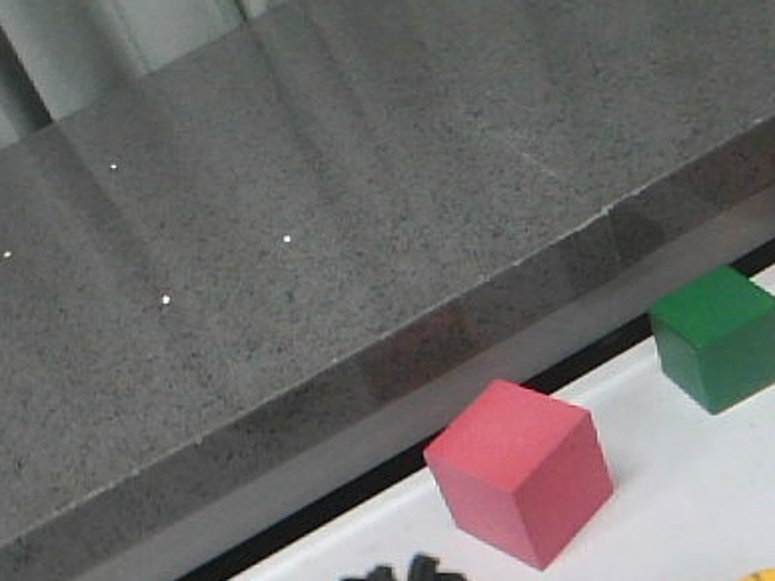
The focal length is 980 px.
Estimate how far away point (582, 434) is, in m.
0.464
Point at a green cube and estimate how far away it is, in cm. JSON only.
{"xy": [720, 326], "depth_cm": 49.0}
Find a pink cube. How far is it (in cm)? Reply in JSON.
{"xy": [520, 468], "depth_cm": 45.2}
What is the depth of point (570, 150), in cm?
57.2
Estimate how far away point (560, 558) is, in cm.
48.2
